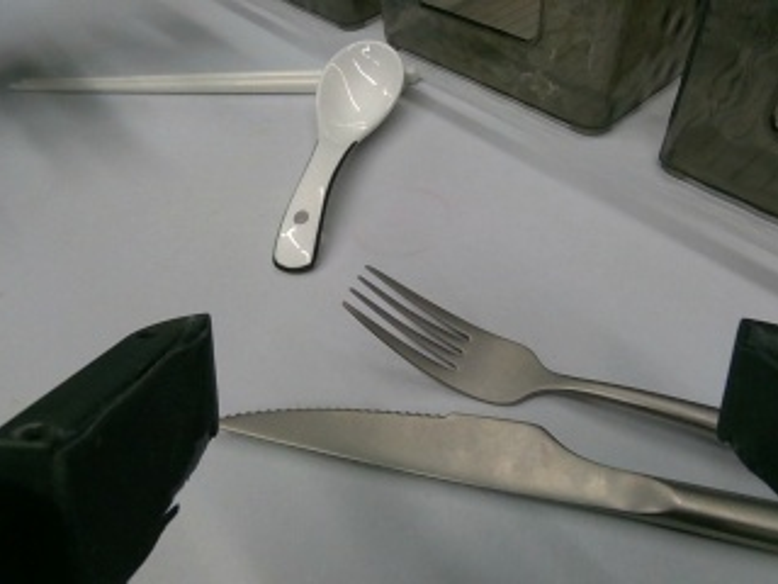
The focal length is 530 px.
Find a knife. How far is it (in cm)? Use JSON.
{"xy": [497, 456], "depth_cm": 14.3}
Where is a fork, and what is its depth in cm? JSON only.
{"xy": [475, 361], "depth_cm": 16.4}
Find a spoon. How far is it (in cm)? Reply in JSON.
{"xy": [361, 79], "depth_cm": 25.4}
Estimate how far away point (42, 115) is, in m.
0.303
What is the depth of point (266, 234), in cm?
21.5
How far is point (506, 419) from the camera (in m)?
0.150
